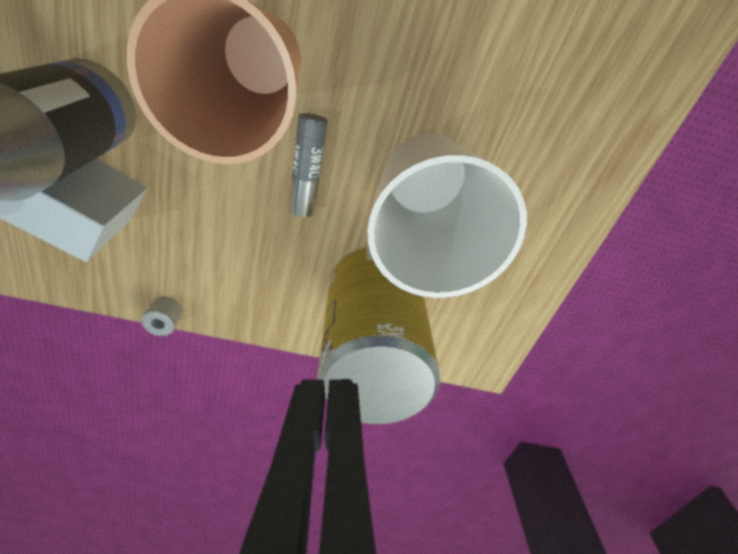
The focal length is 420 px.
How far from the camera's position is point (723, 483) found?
159.9 cm

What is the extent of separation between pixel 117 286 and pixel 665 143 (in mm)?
419

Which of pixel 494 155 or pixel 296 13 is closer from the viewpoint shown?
pixel 296 13

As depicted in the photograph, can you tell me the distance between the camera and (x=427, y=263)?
26.1 centimetres

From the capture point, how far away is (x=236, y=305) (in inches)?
13.92

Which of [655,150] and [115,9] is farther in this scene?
[655,150]

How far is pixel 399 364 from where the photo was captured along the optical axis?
24.1 centimetres

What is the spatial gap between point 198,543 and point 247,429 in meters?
0.820

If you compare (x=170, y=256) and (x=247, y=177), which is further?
(x=170, y=256)

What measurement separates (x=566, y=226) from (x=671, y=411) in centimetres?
142.1

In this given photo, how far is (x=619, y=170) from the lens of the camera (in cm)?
29.3

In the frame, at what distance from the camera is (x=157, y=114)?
0.588 ft

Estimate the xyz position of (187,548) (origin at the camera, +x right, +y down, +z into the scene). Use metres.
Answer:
(-0.787, 1.177, 1.831)

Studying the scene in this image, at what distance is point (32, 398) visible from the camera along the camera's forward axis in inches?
51.14

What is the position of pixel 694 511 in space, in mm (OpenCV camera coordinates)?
(1262, 909, 1636)

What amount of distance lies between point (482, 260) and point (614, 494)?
6.071 feet

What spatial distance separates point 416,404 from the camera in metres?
0.260
